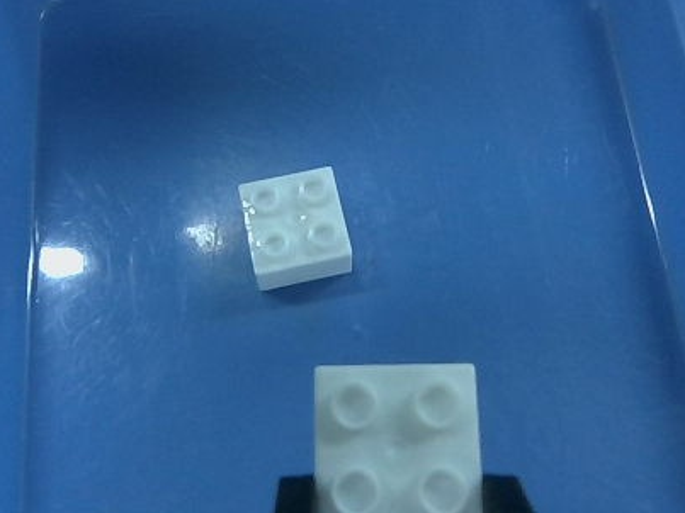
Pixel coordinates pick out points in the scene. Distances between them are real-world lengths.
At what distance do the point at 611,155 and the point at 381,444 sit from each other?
0.18 meters

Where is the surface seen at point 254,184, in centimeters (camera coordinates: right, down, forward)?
(-2.9, -2.4, 26.1)

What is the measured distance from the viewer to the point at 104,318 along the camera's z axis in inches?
10.44

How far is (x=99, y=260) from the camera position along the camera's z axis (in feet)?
0.89

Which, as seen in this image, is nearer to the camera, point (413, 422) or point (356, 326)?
point (413, 422)

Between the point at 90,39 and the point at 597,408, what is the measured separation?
226mm

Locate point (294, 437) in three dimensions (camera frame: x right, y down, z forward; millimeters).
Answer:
(-15, 58, 254)

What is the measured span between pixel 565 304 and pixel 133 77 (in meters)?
0.18

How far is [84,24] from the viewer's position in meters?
0.30

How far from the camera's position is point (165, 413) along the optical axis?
256mm

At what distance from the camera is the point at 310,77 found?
29.7cm

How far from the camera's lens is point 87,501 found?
0.25 metres

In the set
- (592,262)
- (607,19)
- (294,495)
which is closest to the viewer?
(294,495)

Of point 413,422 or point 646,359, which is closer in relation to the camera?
point 413,422

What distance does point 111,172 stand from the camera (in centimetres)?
28.3

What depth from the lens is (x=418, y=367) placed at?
154mm

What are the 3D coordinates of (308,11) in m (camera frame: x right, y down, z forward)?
(-0.013, -0.096, 0.306)

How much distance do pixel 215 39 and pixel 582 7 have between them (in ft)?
0.47

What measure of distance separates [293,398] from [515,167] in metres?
0.12

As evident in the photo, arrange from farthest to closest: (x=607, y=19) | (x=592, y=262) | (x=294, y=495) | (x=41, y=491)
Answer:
(x=607, y=19), (x=592, y=262), (x=41, y=491), (x=294, y=495)

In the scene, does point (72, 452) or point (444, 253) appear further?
point (444, 253)

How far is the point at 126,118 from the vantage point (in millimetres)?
289

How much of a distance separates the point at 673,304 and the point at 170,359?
17.0 cm
